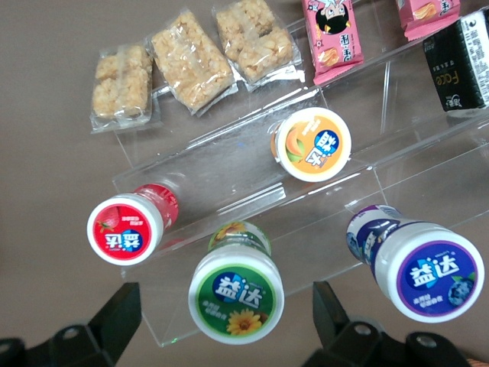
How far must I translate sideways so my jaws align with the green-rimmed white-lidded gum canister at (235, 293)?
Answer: 0.3 cm right.
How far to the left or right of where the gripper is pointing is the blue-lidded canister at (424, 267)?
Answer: Roughly 10.8 cm right.
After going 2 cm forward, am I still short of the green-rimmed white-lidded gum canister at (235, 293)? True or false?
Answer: false
